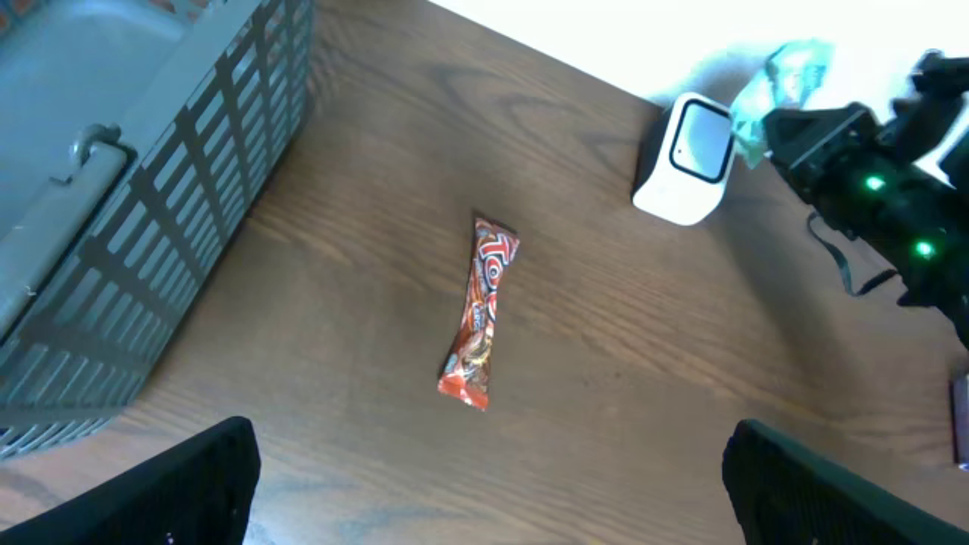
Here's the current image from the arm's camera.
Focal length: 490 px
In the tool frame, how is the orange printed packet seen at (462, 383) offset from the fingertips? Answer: left 2.3 centimetres / down 21.9 centimetres / forward 29.2 centimetres
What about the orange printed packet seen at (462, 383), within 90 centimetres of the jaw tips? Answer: yep
